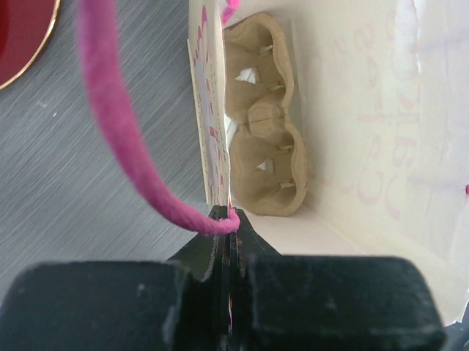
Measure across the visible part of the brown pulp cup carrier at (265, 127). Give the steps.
Actual size ≈ 21.1 cm
Edge pixels: (257, 13), (272, 215)
Size in pixels = sqrt((272 - 257)^2 + (215 - 13)^2) = 203 px
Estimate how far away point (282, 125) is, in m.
0.31
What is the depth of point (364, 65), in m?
0.23
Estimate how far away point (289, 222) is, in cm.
31.2
